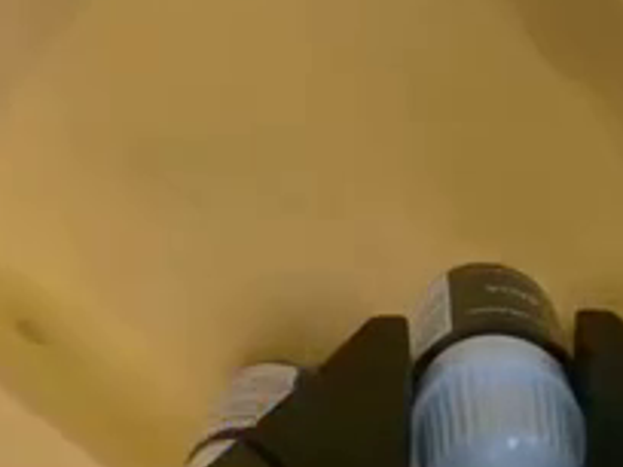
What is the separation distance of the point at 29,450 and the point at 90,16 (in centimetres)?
7.4

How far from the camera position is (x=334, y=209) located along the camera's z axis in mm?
149

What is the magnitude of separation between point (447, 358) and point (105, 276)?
76 mm

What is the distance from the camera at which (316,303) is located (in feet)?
0.51

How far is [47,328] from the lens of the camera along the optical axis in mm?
164

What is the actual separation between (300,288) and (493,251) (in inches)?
1.18

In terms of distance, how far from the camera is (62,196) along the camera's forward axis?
15.6 centimetres

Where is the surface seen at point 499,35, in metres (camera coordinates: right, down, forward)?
(0.026, -0.028, 0.136)

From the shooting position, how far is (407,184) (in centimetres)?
14.5

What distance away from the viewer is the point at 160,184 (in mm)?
152

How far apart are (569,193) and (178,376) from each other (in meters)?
0.07

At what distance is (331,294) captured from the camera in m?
0.15

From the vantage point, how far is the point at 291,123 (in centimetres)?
14.6

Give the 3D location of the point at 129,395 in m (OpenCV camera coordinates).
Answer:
(-0.029, 0.026, 0.165)

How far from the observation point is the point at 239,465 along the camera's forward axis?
0.07 m

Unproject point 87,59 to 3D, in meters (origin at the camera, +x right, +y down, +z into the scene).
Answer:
(-0.032, -0.026, 0.148)

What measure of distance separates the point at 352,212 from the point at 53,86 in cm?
4.8

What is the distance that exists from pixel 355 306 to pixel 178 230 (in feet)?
0.10
